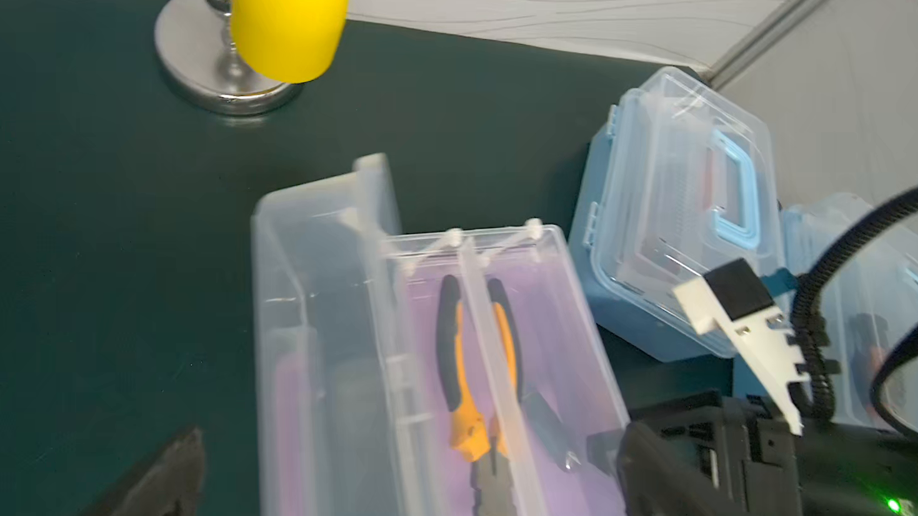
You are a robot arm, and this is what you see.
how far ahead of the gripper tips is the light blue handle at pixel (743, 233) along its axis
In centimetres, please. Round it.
~26 cm
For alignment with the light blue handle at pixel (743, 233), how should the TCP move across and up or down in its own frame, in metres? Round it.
right by 0.29 m / down by 0.09 m
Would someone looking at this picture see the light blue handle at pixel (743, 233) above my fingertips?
yes
